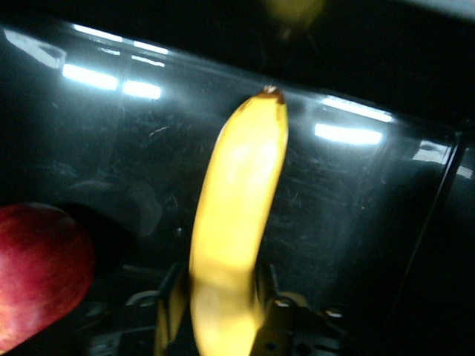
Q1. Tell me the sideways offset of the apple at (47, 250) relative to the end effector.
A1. Maybe 3.2in to the left.

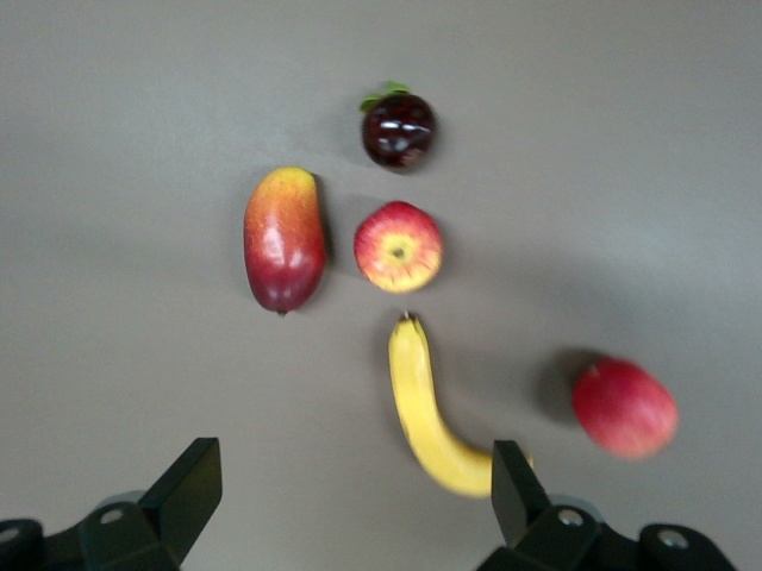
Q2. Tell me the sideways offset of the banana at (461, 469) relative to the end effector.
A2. Maybe 3.1in to the right.

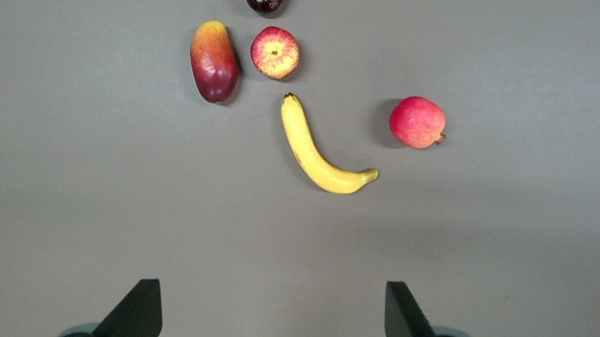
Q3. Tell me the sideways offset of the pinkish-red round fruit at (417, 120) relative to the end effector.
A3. Maybe 7.1in to the right.

